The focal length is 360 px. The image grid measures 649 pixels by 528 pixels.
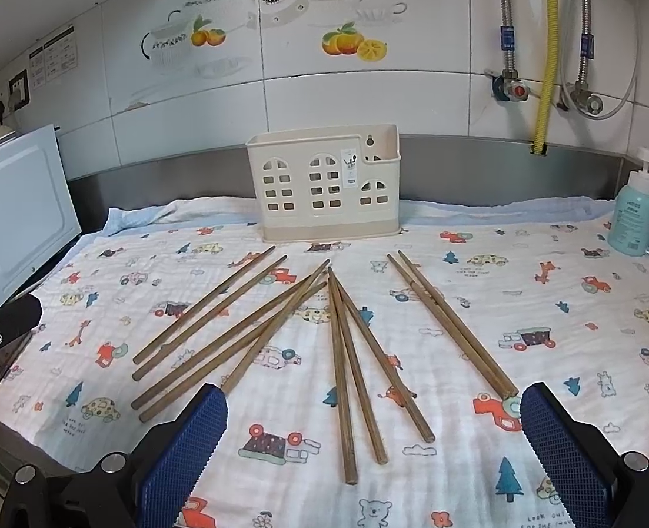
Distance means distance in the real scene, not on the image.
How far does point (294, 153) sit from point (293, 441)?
1.079 ft

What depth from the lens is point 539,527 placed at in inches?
5.66

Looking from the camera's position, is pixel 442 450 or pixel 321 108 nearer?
pixel 442 450

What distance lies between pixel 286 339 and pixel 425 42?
0.476 meters

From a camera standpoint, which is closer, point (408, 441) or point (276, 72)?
point (408, 441)

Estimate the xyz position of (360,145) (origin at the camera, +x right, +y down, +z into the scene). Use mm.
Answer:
(42, -145, 423)

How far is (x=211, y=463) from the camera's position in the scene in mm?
220

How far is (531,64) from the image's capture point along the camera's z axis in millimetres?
451

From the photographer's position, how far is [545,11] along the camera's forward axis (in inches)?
15.57

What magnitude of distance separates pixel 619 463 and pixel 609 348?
0.935ft

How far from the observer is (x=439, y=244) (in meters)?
0.454

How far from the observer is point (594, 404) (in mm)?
209

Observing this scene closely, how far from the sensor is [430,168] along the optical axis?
552mm

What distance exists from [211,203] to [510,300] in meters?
0.492

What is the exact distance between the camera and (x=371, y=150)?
48.4 cm

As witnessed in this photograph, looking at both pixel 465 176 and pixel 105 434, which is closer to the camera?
pixel 105 434

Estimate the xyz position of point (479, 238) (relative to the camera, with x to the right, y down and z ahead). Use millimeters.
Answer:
(209, -36, 461)

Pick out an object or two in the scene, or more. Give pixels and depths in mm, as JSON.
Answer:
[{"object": "teal soap bottle", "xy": [632, 215], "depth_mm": 369}, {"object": "cream utensil caddy", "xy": [325, 191], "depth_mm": 459}, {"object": "cartoon-print cloth", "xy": [578, 309], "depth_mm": 309}]
